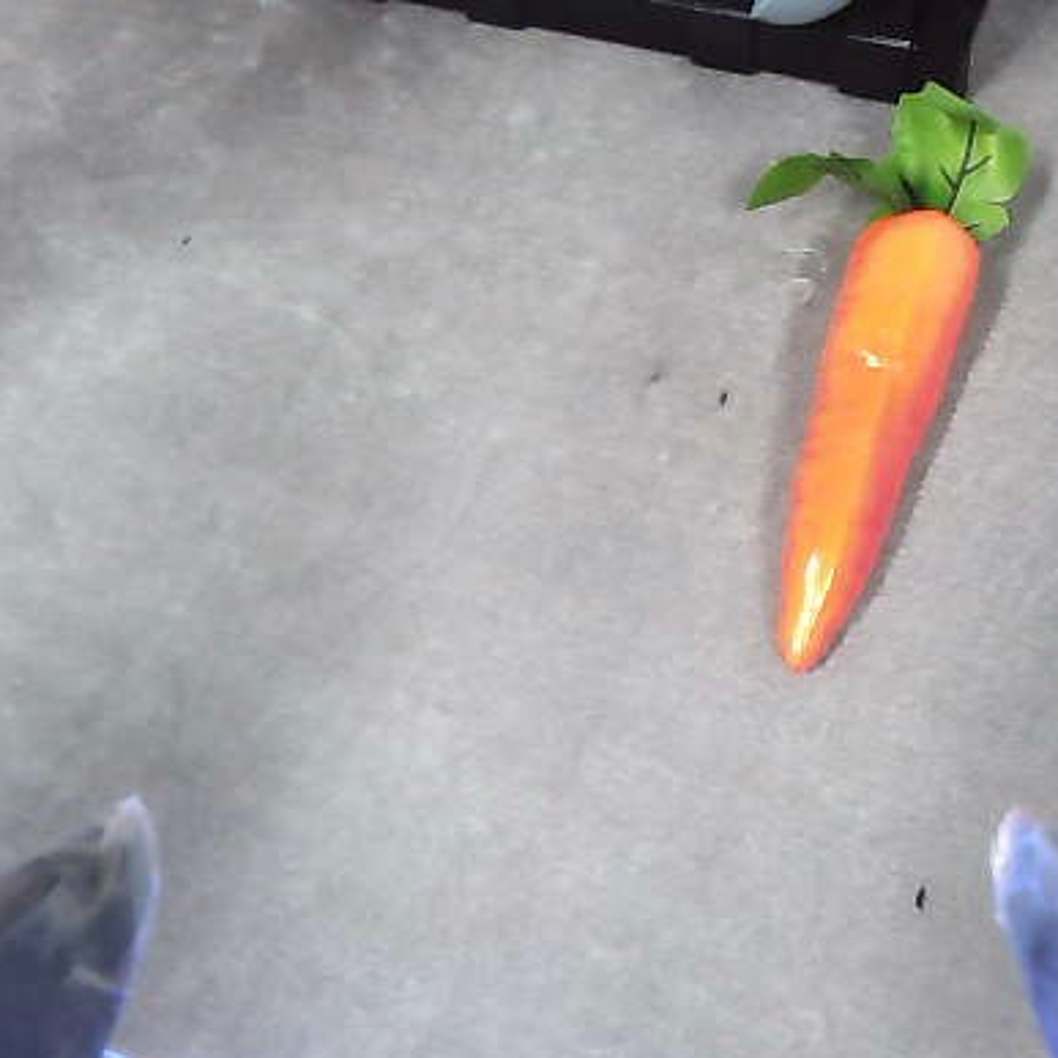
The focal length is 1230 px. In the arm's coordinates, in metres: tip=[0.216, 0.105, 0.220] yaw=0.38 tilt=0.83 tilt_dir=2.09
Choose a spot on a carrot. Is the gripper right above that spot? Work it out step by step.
Carrot: at (950, 176)
Spot straight below the gripper: (701, 1055)
Gap right in the image ~ 0.086 m
Gap up in the image ~ 0.249 m
Image right, in the arm's axes = (cos(yaw), sin(yaw)) = (cos(0.38), sin(0.38)) = (0.929, 0.371)
Image up, in the arm's axes = (-sin(yaw), cos(yaw)) = (-0.371, 0.929)
Move = gap right * image right + gap up * image up = 0.086 * (0.929, 0.371) + 0.249 * (-0.371, 0.929) = (-0.012, 0.263) m
Goal = tip + move = (0.216, 0.105) + (-0.012, 0.263) = (0.204, 0.368) m
Distance to move = sqrt((-0.012)**2 + 0.263**2) = 0.263 m
Lined up (within 0.02 m)? 0.263 >= 0.02, so no
